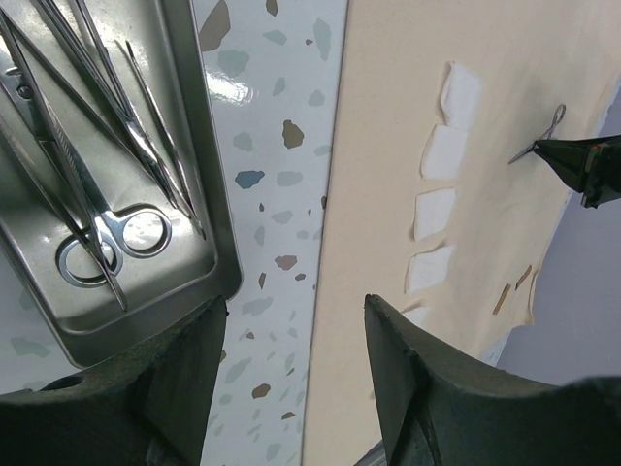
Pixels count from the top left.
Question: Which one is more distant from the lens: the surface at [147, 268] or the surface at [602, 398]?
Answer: The surface at [147, 268].

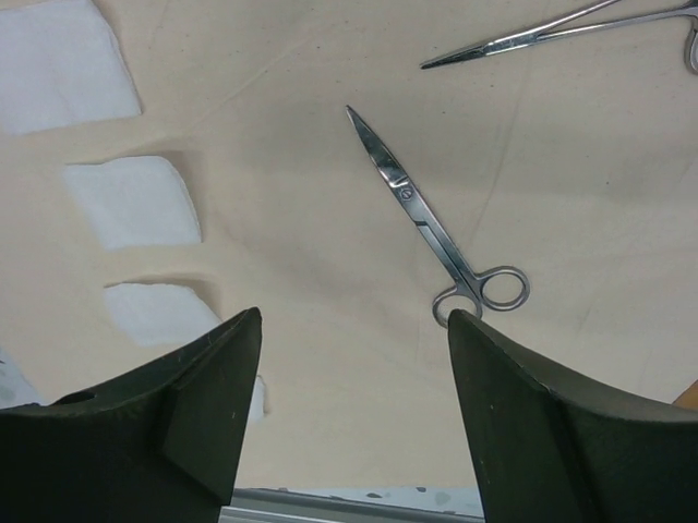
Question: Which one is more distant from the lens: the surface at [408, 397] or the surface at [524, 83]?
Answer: The surface at [408, 397].

